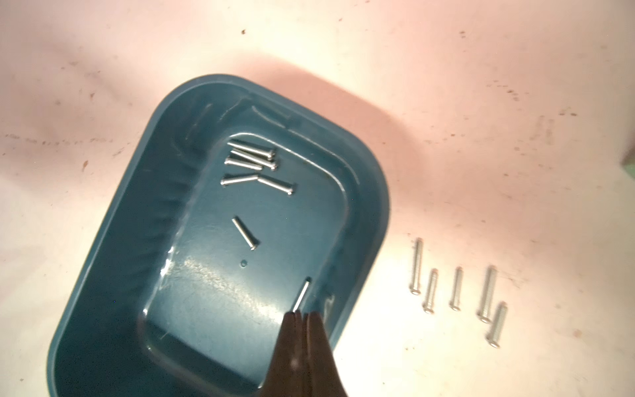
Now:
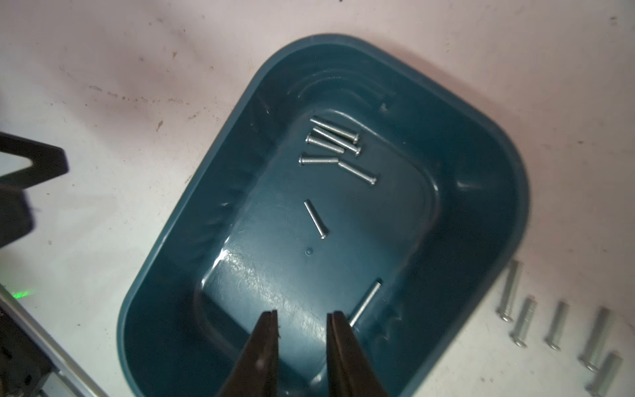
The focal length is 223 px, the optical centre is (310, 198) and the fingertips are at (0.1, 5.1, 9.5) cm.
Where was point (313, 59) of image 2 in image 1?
[205, 95]
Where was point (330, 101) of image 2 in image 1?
[243, 125]
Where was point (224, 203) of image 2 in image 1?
[153, 232]
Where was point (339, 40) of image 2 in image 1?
[221, 79]
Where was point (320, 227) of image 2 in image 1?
[250, 240]
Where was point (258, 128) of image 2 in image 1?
[173, 159]
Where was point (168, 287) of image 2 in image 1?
[106, 320]
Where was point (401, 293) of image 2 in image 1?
[324, 287]
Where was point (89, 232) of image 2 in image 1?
[23, 282]
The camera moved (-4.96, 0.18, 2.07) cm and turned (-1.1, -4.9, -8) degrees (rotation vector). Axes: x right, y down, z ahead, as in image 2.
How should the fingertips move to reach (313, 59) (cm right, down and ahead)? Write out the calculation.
Match in image 1: (205, 95)
Lens distortion: small
Without the rotation = (205, 95) rotated by (1.1, 4.9, 8) degrees = (242, 81)
Disparity in x = 242 - 313 = -71 px
Pixels from centre = 242 - 310 = -68 px
Depth = (focal length * move right - pixels from centre * move ahead) / disparity = (223 * (-4.96) - (-68) * 2.07) / (-71) = (-1106.08 - (-140.76)) / (-71) = -965.32 / (-71) = 13.6 cm
Right of the camera ~ 0.2 cm
Down from the camera ~ -7.9 cm
From the fingertips = (right, down, depth) - fingertips = (0.2, -7.9, 13.6) - (0.1, 5.1, 9.5) = (0.1, -13.0, 4.1) cm
Is that point where the fingertips would close? no
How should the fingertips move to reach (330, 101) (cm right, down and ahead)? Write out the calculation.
Match in image 1: (243, 125)
Lens distortion: small
Without the rotation = (243, 125) rotated by (1.1, 4.9, 8) degrees = (274, 115)
Disparity in x = 274 - 330 = -56 px
Pixels from centre = 274 - 310 = -36 px
Depth = (focal length * move right - pixels from centre * move ahead) / disparity = (223 * (-4.96) - (-36) * 2.07) / (-56) = (-1106.08 - (-74.52)) / (-56) = -1031.56 / (-56) = 18.4 cm
Right of the camera ~ 1.7 cm
Down from the camera ~ -7.5 cm
From the fingertips = (right, down, depth) - fingertips = (1.7, -7.5, 18.4) - (0.1, 5.1, 9.5) = (1.6, -12.6, 8.9) cm
Is that point where the fingertips would close? no
